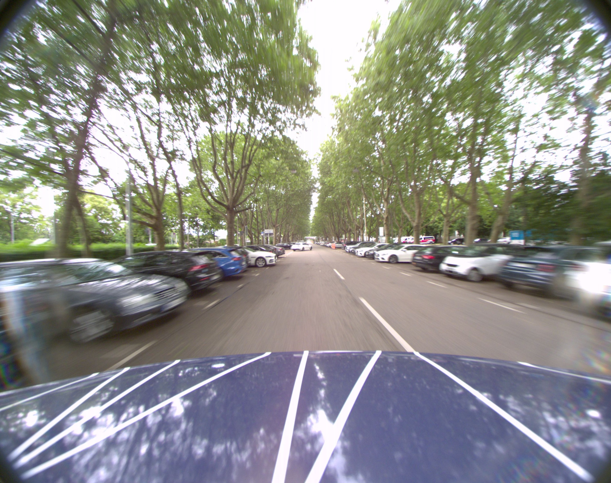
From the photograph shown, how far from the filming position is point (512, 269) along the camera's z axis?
667 cm

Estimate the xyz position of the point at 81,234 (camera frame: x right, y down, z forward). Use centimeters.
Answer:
(-3953, -158, 3771)

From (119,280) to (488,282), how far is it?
41.6 feet

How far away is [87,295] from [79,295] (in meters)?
0.13

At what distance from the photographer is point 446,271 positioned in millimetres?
9351

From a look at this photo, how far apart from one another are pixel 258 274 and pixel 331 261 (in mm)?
7547

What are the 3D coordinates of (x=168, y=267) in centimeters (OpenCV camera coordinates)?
(-478, 81, 745)

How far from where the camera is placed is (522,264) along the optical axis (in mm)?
6588

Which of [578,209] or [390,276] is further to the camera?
[578,209]

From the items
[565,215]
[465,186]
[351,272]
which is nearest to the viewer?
[351,272]

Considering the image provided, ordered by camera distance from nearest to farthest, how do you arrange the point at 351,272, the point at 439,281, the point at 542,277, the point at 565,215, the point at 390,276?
1. the point at 542,277
2. the point at 439,281
3. the point at 390,276
4. the point at 351,272
5. the point at 565,215

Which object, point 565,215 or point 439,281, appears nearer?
point 439,281

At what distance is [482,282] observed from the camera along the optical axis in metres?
9.06

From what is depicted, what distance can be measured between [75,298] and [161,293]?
1.22 meters

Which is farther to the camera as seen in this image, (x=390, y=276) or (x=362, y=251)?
(x=362, y=251)

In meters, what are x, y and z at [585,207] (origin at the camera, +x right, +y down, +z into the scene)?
(18.00, -2.32, 13.86)

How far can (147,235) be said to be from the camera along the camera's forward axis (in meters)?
36.9

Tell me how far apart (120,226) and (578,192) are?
64.7 metres

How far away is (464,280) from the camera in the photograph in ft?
27.3

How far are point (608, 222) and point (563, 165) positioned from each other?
8.46m

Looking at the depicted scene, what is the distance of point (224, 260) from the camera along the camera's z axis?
892 centimetres

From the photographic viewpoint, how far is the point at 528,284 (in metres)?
6.16

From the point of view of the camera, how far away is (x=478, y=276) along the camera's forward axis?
8.26 m
